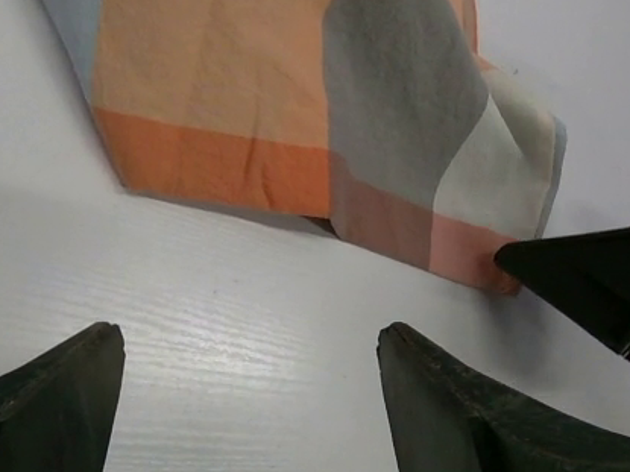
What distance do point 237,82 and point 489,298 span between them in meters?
0.197

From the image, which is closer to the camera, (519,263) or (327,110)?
(327,110)

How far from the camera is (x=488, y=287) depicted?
0.353 meters

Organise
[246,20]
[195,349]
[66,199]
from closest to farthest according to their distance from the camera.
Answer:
[66,199] < [195,349] < [246,20]

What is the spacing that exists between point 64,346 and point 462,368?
0.269ft

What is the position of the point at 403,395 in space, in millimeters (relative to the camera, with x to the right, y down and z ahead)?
(20, 36, 133)

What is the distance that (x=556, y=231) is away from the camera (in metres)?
0.415

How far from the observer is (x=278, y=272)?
10.42 inches

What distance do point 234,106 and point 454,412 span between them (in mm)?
189

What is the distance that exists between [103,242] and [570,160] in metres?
0.352

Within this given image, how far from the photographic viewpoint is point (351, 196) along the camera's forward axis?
0.297 metres

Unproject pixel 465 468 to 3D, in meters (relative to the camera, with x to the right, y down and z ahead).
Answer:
(0.023, 0.035, 0.089)

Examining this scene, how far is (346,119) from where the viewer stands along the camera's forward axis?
29.5 cm

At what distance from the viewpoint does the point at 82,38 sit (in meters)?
0.224

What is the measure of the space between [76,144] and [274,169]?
8.2cm

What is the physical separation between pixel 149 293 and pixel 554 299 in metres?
0.206

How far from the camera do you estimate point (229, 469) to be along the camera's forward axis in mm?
231

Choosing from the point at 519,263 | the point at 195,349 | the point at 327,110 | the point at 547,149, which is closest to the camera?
the point at 195,349

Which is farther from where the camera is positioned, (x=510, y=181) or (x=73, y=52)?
(x=510, y=181)

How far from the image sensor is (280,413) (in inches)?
9.87

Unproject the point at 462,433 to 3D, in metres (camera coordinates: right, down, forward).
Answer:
(0.022, 0.030, 0.090)

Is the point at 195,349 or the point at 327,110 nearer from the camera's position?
the point at 195,349

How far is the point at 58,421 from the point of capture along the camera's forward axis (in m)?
0.105
